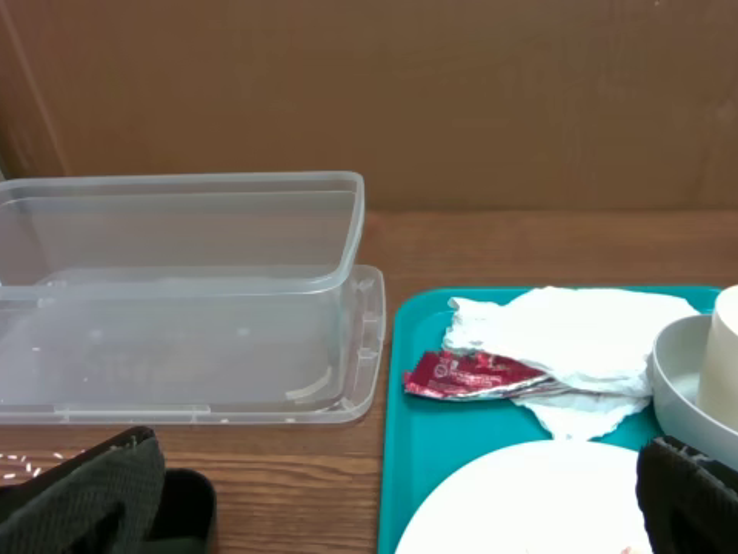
[request] need to line up on the white plate at x=540, y=499, how much each way
Report lengths in mm. Use signs: + is left and down.
[reply] -72, 145
[request] Which way is the tray at x=440, y=433 from the gripper, left or right?
[reply] right
[request] If the hand keeps moving straight where it points, how far until the fingertips are level with the white plate at x=540, y=499? Report lengths in mm.
[reply] 111
